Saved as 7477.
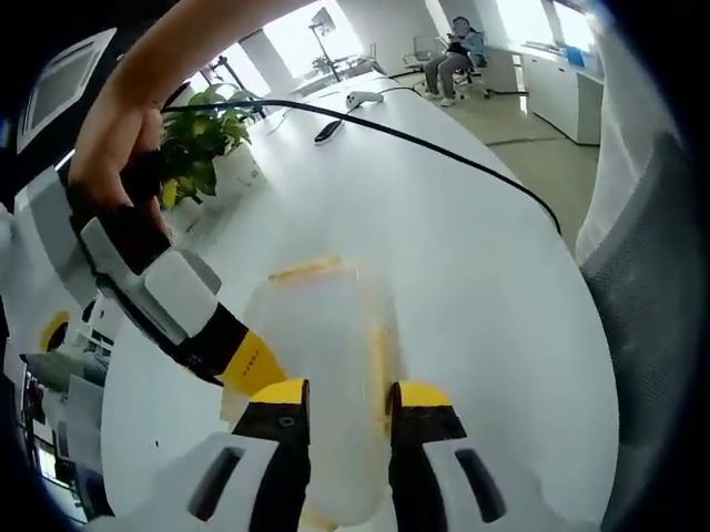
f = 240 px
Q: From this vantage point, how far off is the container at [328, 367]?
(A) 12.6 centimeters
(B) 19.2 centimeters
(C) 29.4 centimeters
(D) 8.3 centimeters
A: B
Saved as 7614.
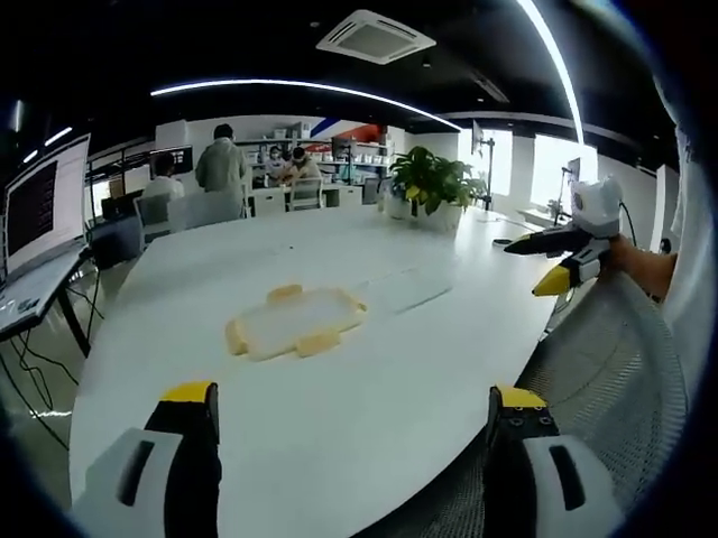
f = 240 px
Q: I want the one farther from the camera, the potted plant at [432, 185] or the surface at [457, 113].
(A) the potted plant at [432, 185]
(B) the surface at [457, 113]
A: B
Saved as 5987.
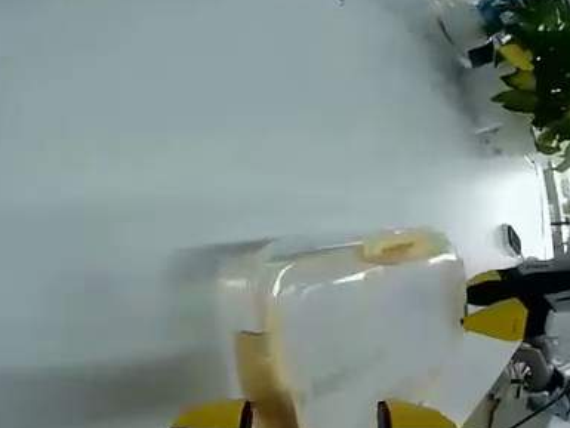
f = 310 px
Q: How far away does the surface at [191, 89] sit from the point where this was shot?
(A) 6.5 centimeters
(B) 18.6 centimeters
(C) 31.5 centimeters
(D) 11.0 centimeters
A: B
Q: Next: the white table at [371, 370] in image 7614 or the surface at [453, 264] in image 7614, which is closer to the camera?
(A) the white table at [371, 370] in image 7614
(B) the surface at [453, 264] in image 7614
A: A
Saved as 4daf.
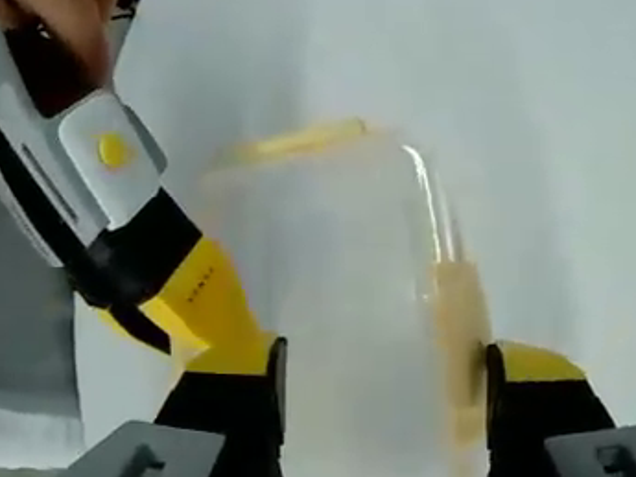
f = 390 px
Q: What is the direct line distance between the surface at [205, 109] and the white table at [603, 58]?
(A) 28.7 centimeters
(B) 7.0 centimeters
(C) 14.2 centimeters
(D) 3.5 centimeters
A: A
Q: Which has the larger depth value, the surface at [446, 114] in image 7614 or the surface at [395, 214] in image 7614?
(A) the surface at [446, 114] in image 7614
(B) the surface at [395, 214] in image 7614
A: A
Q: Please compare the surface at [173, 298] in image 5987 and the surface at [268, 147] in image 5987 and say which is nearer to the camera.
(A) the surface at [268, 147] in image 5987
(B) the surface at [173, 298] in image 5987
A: B
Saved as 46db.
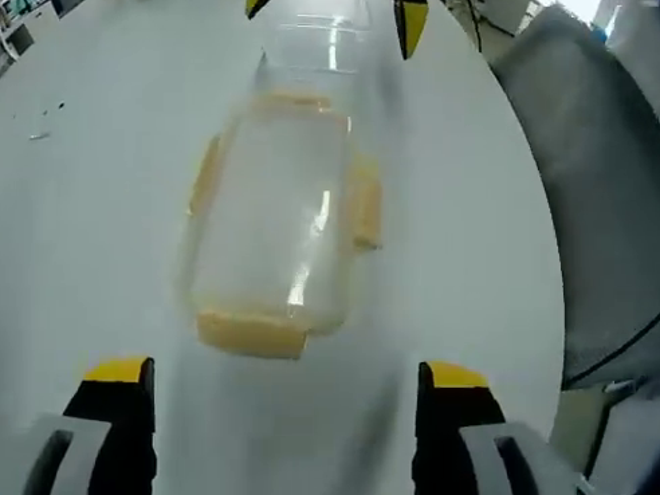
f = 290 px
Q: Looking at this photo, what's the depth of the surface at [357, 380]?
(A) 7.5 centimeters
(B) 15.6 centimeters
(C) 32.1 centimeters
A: B
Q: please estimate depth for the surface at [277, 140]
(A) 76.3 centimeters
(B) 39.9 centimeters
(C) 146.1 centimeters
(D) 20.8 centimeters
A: D
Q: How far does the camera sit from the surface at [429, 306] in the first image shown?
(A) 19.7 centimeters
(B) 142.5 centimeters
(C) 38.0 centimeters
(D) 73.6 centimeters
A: A
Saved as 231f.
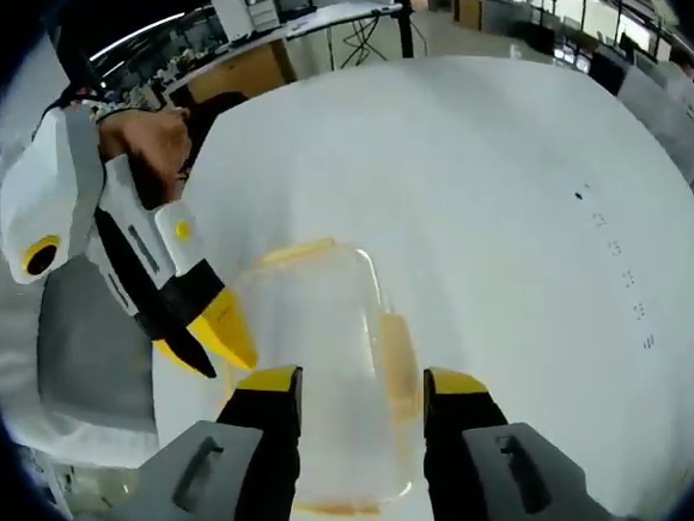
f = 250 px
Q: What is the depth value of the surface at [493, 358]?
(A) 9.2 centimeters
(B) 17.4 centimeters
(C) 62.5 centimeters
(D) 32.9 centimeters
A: B
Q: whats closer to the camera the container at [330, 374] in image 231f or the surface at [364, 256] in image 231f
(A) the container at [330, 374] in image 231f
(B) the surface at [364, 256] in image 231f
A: A
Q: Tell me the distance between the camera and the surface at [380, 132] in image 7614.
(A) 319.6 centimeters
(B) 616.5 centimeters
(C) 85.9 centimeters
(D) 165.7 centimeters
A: B
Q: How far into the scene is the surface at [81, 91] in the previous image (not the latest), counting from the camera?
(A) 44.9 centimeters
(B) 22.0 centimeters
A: B
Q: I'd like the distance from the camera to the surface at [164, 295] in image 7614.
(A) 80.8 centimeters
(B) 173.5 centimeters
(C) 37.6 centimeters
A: C
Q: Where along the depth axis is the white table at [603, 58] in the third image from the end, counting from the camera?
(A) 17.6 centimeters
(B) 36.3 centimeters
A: A
